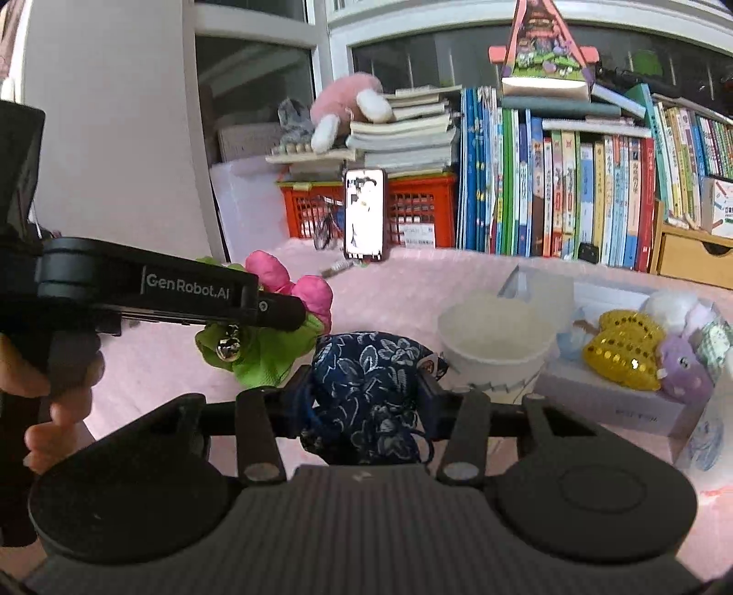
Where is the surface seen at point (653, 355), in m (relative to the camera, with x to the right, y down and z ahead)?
(0.252, 0.055, 0.212)

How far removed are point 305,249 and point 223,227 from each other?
0.574 ft

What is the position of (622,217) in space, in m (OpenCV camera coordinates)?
(0.449, -0.131, 0.457)

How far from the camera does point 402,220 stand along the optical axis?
61.6cm

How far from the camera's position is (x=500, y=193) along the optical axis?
53.7 cm

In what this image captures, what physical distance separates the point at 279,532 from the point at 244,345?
0.490 feet

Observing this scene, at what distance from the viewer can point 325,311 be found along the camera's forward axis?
208mm

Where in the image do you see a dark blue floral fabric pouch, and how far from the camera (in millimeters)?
(371, 389), 129 millimeters

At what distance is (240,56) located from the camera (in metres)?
0.572

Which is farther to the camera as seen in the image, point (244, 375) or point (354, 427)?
point (244, 375)

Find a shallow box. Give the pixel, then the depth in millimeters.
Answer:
(609,403), 193 millimeters

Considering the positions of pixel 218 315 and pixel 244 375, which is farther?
pixel 244 375

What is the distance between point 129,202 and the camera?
0.440 meters

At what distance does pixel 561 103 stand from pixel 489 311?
459mm

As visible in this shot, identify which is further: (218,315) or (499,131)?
(499,131)

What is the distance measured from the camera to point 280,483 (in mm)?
54

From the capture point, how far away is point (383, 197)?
0.563 metres

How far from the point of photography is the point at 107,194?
0.402 m

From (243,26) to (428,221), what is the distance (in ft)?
1.918

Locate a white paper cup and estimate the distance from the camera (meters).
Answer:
[495,338], 0.210 meters
